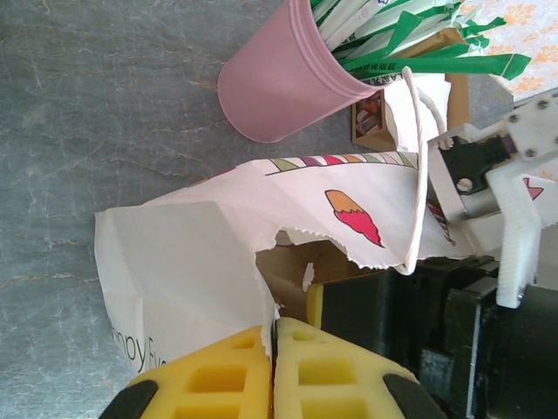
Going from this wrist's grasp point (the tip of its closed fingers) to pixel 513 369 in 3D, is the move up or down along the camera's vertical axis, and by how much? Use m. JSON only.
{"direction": "down", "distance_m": 0.021}

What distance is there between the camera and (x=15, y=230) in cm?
26.0

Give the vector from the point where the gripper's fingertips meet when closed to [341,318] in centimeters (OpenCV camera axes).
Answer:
(3.0, 1.5, 6.6)

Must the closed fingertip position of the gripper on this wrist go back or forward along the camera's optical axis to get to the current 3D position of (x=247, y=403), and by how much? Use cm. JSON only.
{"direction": "back", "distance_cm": 3.8}

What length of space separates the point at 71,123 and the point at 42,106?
0.91 inches

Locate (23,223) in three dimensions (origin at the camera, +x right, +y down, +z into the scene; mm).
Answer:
(-195, 10, 264)

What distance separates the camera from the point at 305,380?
0.070 m

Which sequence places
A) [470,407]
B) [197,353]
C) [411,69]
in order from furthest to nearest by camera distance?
1. [411,69]
2. [470,407]
3. [197,353]

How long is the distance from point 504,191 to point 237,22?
361mm

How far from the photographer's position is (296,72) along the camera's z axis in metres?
0.276

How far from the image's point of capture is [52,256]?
10.70 inches

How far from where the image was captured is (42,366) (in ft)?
0.855

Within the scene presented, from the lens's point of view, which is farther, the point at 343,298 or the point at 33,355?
the point at 33,355

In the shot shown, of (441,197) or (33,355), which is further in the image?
(33,355)

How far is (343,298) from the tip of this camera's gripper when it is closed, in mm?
73

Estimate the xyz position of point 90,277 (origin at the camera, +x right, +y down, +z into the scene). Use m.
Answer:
(-0.154, 0.056, 0.285)

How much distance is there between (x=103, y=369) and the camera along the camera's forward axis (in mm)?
283

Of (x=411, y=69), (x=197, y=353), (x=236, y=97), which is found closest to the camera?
(x=197, y=353)

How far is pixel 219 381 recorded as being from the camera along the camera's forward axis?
0.234ft

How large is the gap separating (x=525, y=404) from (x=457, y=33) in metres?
0.232

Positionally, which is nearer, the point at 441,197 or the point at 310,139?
the point at 441,197

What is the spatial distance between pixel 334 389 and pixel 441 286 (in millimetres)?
87

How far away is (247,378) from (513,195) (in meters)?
0.124

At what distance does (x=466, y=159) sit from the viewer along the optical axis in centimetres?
14.6

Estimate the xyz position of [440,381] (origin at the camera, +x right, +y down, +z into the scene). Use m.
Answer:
(0.058, 0.060, 0.119)

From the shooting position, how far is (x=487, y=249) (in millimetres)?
172

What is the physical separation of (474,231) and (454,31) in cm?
15.4
